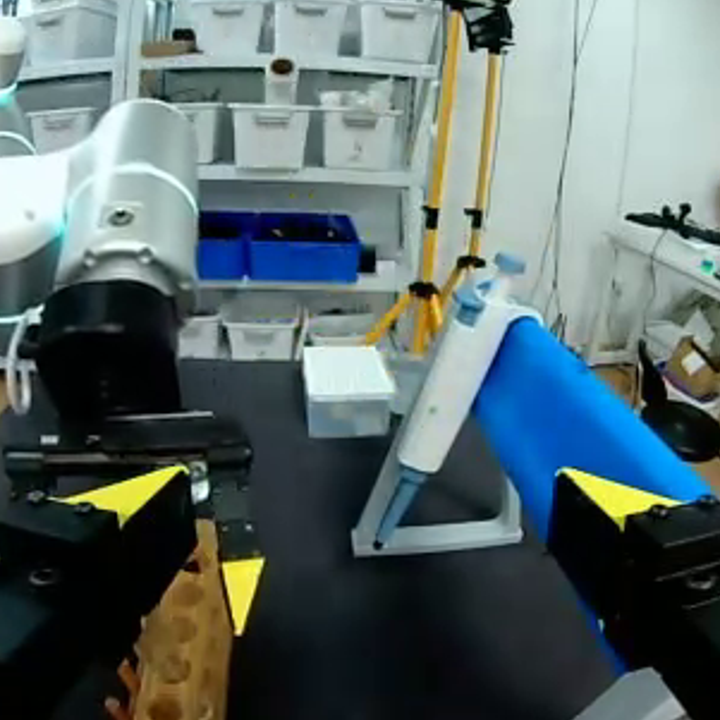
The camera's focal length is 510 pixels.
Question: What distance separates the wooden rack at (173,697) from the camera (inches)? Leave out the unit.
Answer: 8

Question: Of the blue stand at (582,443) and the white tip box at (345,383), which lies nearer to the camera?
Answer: blue stand

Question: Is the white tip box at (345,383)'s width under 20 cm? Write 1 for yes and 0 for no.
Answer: 1

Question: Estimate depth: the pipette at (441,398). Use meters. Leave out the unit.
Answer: 0.29

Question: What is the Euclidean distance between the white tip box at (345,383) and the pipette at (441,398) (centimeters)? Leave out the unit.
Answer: 33

